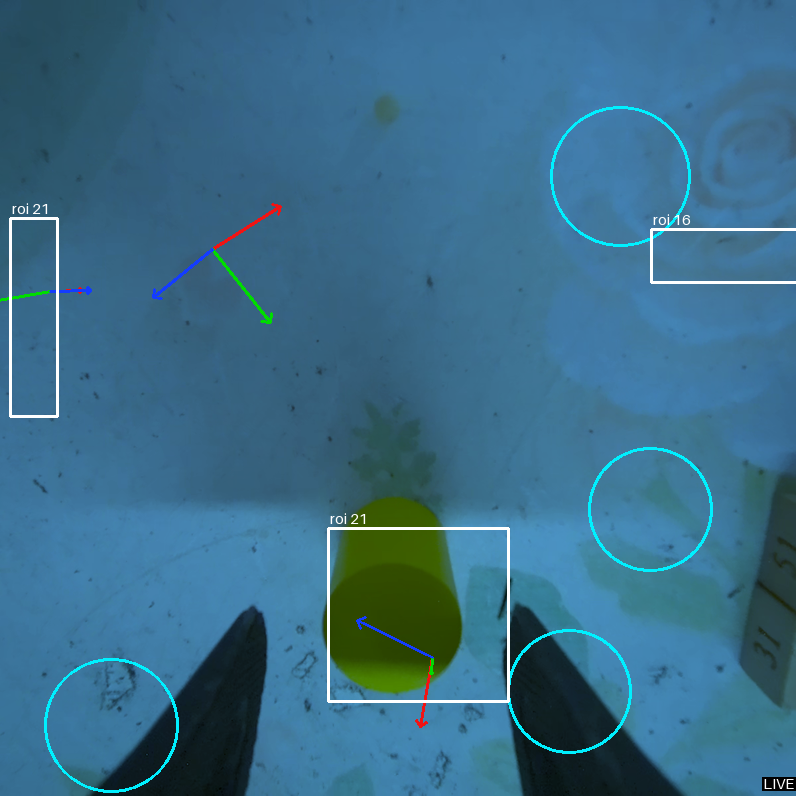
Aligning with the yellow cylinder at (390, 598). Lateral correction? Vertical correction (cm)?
Right 0.2 cm, up 0.8 cm.
